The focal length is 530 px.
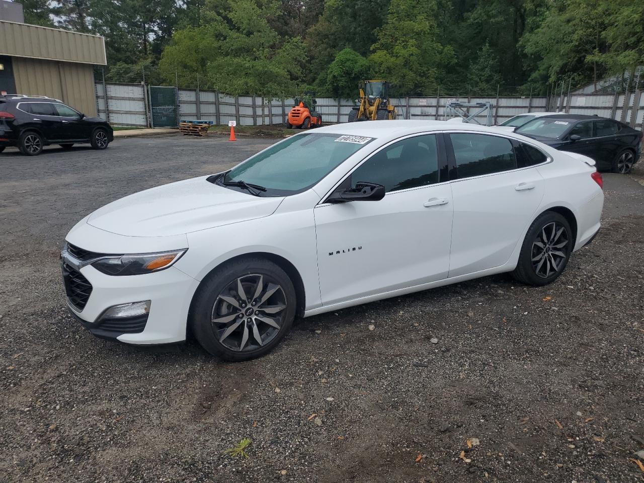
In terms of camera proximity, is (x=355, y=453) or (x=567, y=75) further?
(x=567, y=75)

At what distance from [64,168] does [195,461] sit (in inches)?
481

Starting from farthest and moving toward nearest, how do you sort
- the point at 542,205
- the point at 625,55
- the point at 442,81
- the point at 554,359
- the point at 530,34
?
the point at 442,81
the point at 530,34
the point at 625,55
the point at 542,205
the point at 554,359

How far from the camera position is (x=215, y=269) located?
11.4ft

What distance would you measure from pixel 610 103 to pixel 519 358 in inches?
866

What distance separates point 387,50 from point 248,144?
28506 millimetres

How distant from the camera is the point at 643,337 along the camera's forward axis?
4098 mm

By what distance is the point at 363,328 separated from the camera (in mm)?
4273

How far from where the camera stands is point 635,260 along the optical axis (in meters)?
6.02

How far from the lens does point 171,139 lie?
23391mm

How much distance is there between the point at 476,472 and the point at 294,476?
916mm

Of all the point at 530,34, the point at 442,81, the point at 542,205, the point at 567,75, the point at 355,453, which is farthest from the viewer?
the point at 442,81

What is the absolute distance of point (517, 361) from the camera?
3.74 metres

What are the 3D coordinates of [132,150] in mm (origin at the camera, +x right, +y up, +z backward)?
(-6451, 3110, -17953)

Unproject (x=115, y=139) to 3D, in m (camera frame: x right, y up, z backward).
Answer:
(-8.84, 4.39, -22.61)

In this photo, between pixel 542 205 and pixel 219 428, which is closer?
pixel 219 428

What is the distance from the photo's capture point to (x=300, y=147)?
15.3 ft

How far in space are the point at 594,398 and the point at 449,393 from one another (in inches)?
35.3

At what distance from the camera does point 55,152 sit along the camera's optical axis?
55.4 feet

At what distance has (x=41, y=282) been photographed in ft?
17.4

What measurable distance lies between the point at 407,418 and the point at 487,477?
59 cm

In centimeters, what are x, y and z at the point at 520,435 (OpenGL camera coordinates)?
(110, -108, -293)

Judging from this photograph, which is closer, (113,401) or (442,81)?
(113,401)
